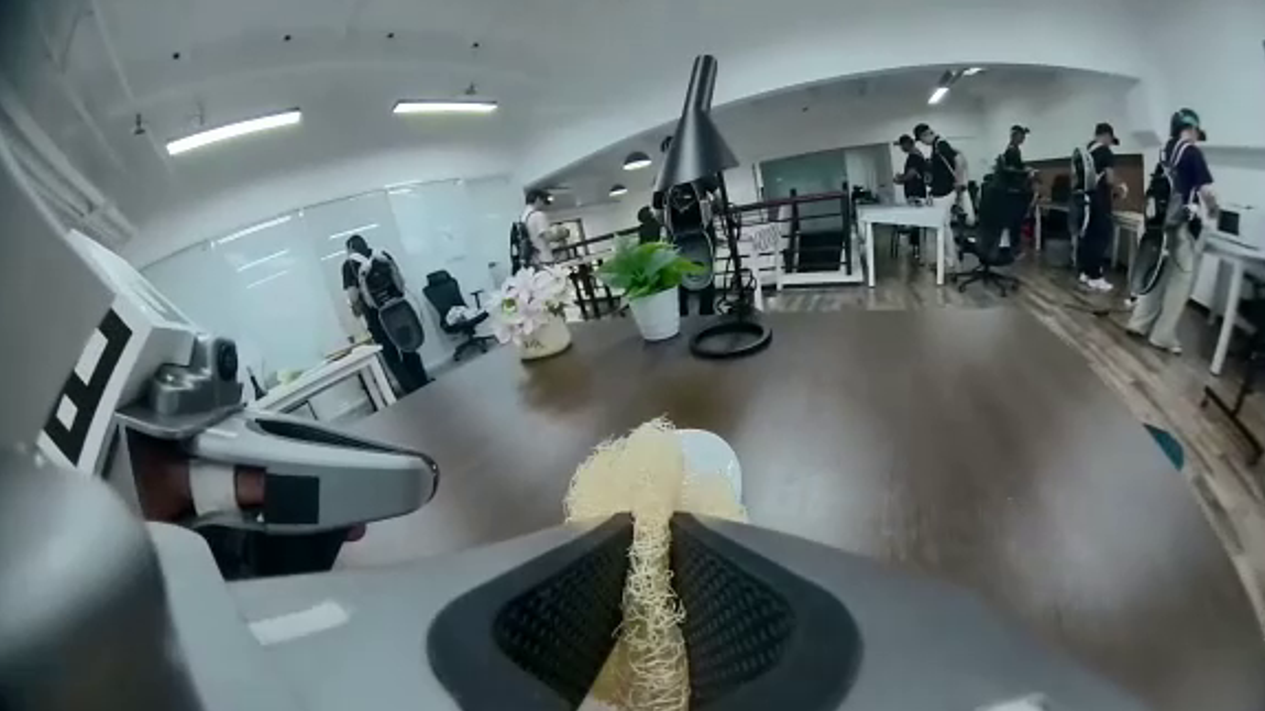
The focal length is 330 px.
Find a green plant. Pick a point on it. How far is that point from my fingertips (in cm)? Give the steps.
Where the fingertips would meet: at (640, 514), depth ~ 10.7 cm
Green plant: at (636, 271), depth ~ 61.2 cm
Forward = object depth - fingertip depth = 61.2 - 10.7 = 50.5 cm
Right of the fingertips ~ -3.9 cm
Down from the fingertips ~ -21.3 cm
Distance = sqrt(forward**2 + right**2 + down**2) = sqrt(50.5**2 + (-3.9)**2 + (-21.3)**2) = 54.9 cm
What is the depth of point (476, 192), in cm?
426.2
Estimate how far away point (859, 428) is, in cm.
29.1
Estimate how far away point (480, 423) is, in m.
0.47
